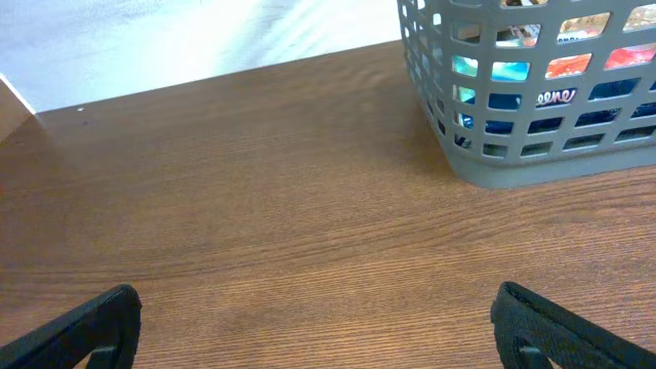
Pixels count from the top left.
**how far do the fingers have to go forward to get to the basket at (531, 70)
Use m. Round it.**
0.14 meters

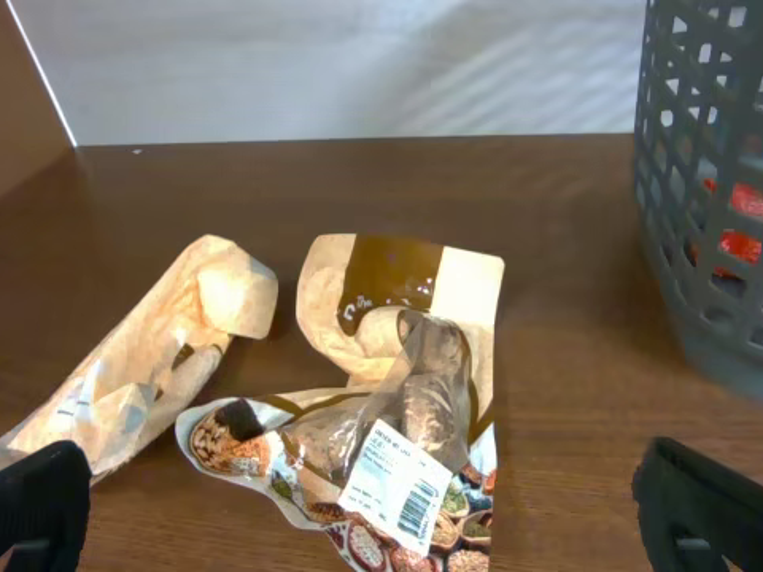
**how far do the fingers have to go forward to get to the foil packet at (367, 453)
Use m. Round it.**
0.09 meters

